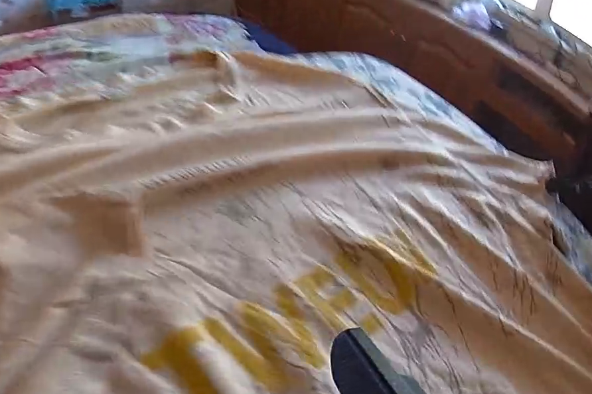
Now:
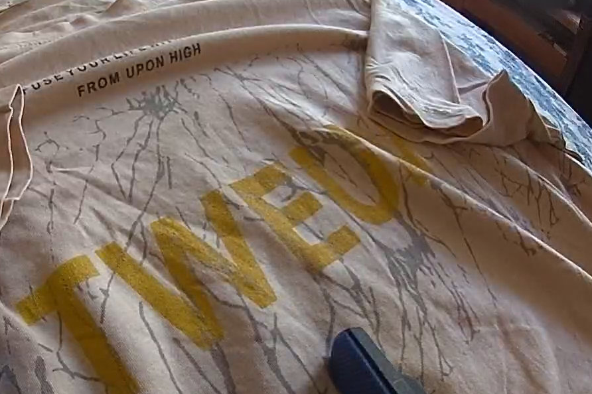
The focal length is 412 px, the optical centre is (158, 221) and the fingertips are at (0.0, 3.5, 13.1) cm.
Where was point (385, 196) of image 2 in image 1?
[402, 292]
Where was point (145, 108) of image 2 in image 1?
[229, 213]
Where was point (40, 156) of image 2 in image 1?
[151, 244]
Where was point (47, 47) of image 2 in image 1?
[148, 148]
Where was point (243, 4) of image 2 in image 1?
[302, 125]
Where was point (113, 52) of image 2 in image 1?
[202, 161]
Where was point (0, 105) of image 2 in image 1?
[120, 199]
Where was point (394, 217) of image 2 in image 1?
[407, 308]
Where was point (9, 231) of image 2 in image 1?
[133, 302]
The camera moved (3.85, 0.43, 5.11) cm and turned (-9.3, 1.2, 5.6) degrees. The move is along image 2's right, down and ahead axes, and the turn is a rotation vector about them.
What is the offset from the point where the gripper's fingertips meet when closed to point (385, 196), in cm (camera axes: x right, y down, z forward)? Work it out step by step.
In image 1: (402, 292)
Lens distortion: too large to triangulate
Estimated depth ≈ 14.5 cm
Right of the camera ≈ 9.0 cm
Down from the camera ≈ -1.0 cm
From the fingertips = (right, down, depth) - fingertips = (9.0, -1.0, 14.5) - (0.0, 3.5, 13.1) = (9.0, -4.5, 1.4) cm
Would closing now pinch that exact spot? no
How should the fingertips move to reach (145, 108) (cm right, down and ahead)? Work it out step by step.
In image 1: (229, 213)
Lens distortion: small
Without the rotation = (229, 213) rotated by (9.3, -1.2, -5.6) degrees = (217, 139)
Disparity in x = 217 - 145 = 72 px
Pixels from centre = 217 - 158 = 59 px
Depth = (focal length · move right - pixels from centre · move ahead) / disparity = (412 · 3.85 - 59 · 5.11) / 72 = (1586.2 - 301.49) / 72 = 1284.71 / 72 = 17.8 cm
Right of the camera ≈ -0.6 cm
Down from the camera ≈ -5.1 cm
From the fingertips = (right, down, depth) - fingertips = (-0.6, -5.1, 17.8) - (0.0, 3.5, 13.1) = (-0.6, -8.6, 4.7) cm
Would closing now pinch that exact spot? no
